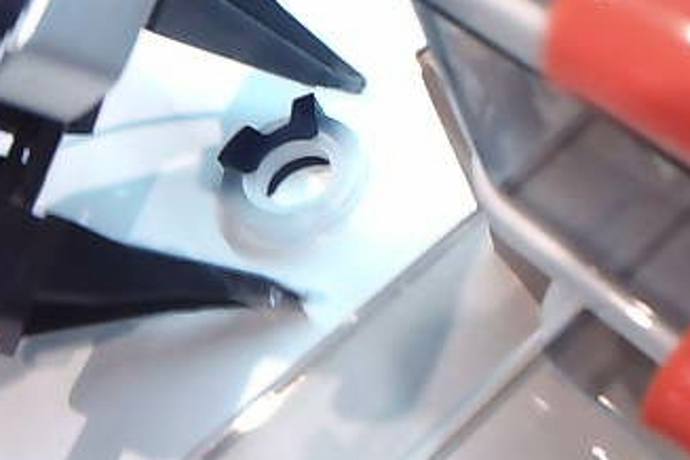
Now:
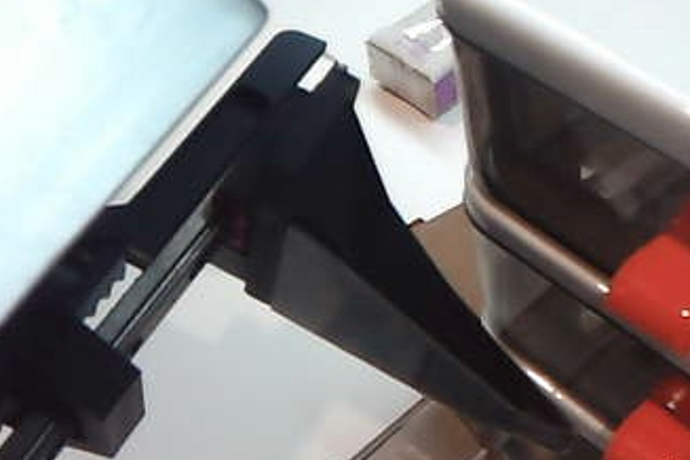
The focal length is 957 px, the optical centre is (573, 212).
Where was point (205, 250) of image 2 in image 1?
moved
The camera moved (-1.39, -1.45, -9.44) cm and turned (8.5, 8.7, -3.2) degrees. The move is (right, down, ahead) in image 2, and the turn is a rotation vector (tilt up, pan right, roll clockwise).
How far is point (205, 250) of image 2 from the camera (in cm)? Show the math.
Same point in image 1: it moved, so can't triangulate
Depth ≈ 17.4 cm
